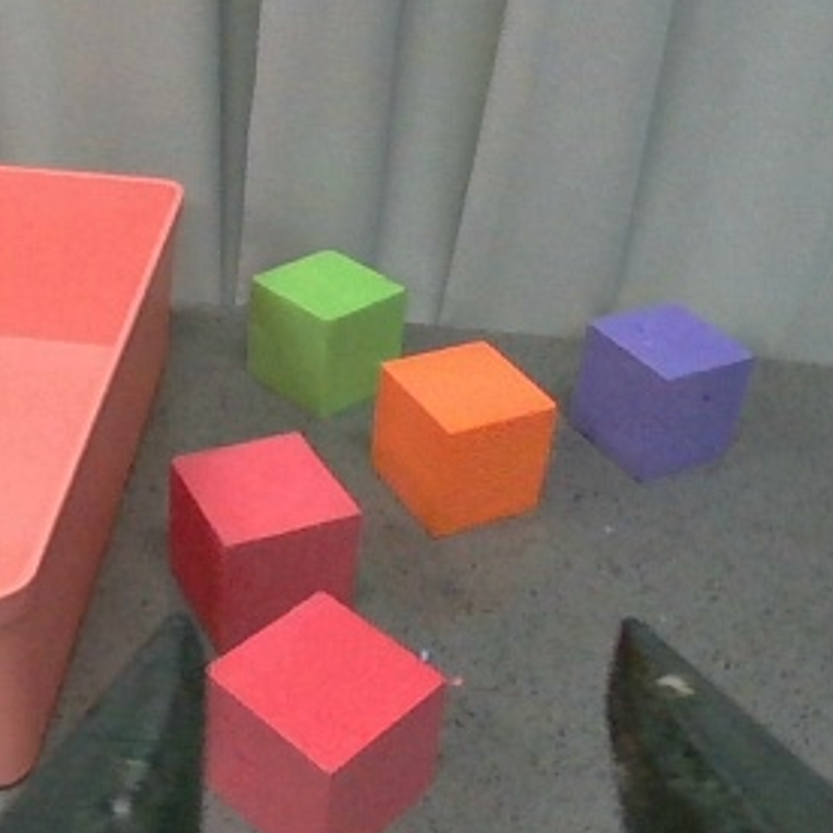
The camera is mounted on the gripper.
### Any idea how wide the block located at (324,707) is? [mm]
Maybe 84 millimetres.

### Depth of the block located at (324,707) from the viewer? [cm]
It's roughly 39.3 centimetres from the lens.

